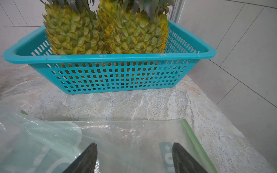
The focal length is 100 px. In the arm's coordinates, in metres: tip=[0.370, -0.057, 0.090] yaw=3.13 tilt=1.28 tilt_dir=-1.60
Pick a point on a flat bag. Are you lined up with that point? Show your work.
Flat bag: pixel (127, 131)
Spot straight below the gripper: (133, 166)
Offset right in the image ≈ -0.012 m
Offset up in the image ≈ 0.050 m
Image right, in the arm's axes = (cos(yaw), sin(yaw)) = (cos(3.13), sin(3.13)) = (-1.000, 0.012)
Image up, in the arm's axes = (-sin(yaw), cos(yaw)) = (-0.012, -1.000)
Move = offset right · image right + offset up · image up = -0.012 · (-1.000, 0.012) + 0.050 · (-0.012, -1.000) = (0.011, -0.050) m
Target = tip + move = (0.370, -0.057) + (0.011, -0.050) = (0.381, -0.107) m
Distance to move = √(0.011² + (-0.050)²) = 0.051 m
Lined up (within 0.02 m)? 0.051 ≥ 0.02, so no
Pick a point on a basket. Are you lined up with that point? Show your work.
Basket: pixel (112, 75)
Spot straight below the gripper: (133, 166)
Offset right in the image ≈ -0.047 m
Offset up in the image ≈ 0.132 m
Image right, in the arm's axes = (cos(yaw), sin(yaw)) = (cos(3.13), sin(3.13)) = (-1.000, 0.012)
Image up, in the arm's axes = (-sin(yaw), cos(yaw)) = (-0.012, -1.000)
Move = offset right · image right + offset up · image up = -0.047 · (-1.000, 0.012) + 0.132 · (-0.012, -1.000) = (0.045, -0.133) m
Target = tip + move = (0.370, -0.057) + (0.045, -0.133) = (0.415, -0.190) m
Distance to move = √(0.045² + (-0.133)²) = 0.140 m
Lined up (within 0.02 m)? 0.140 ≥ 0.02, so no
